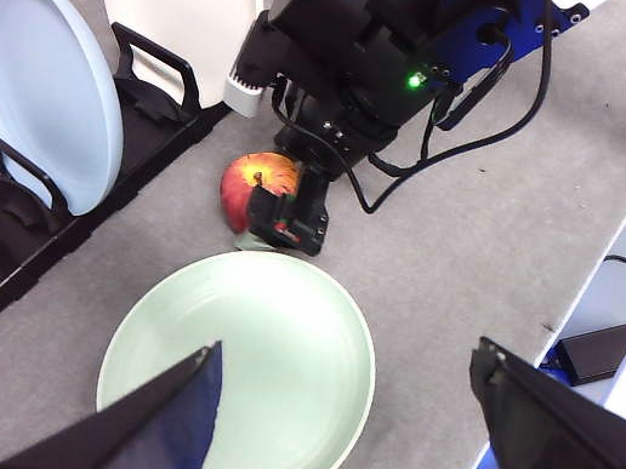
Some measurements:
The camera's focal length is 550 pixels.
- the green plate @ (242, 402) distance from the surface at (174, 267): 5.5 inches
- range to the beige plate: 21.5 inches
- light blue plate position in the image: (41, 89)
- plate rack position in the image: (24, 246)
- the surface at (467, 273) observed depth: 18.1 inches
